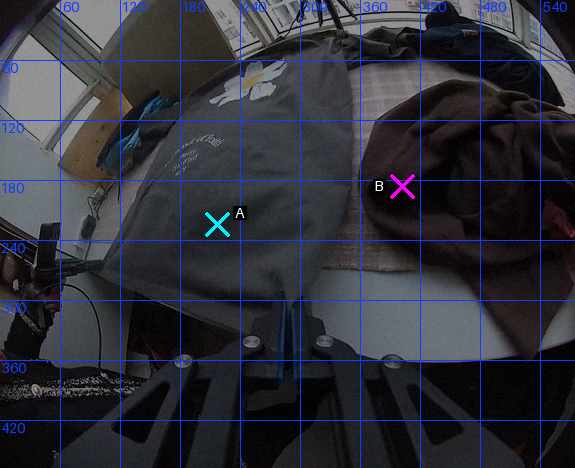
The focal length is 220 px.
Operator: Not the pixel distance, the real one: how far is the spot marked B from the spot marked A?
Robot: 166 millimeters
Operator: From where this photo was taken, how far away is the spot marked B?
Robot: 144 millimeters
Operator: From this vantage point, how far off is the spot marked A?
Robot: 207 millimeters
